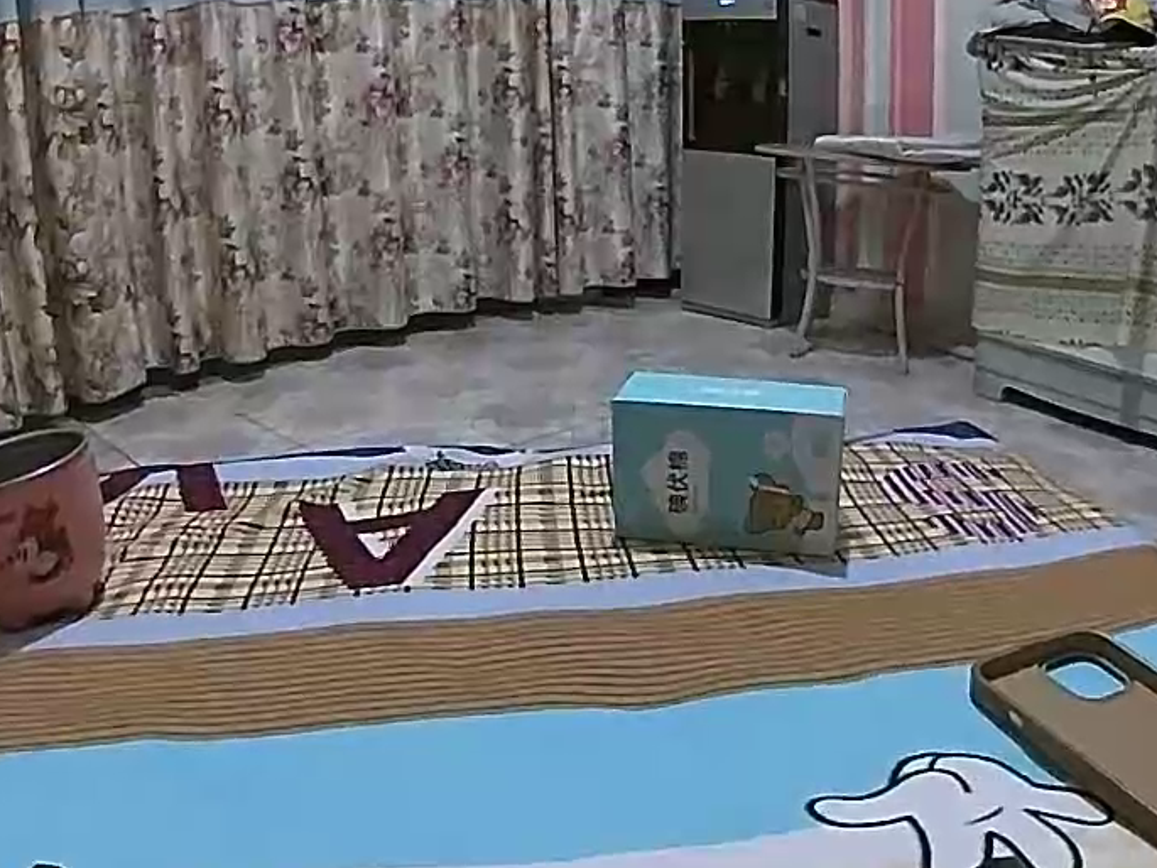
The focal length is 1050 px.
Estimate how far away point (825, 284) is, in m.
2.689
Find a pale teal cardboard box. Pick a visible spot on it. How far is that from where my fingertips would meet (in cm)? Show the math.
Where the fingertips would meet: at (515, 855), depth ≈ 13.1 cm
Pale teal cardboard box: at (710, 456), depth ≈ 47.2 cm
Ahead = object depth − fingertip depth = 47.2 − 13.1 = 34.1 cm
Right of the fingertips ≈ 8.8 cm
Down from the fingertips ≈ -9.2 cm
Total distance = √(ahead² + right² + down²) = √(34.1² + 8.8² + (-9.2)²) = 36.4 cm
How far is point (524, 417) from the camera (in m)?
2.193
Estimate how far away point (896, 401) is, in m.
2.268
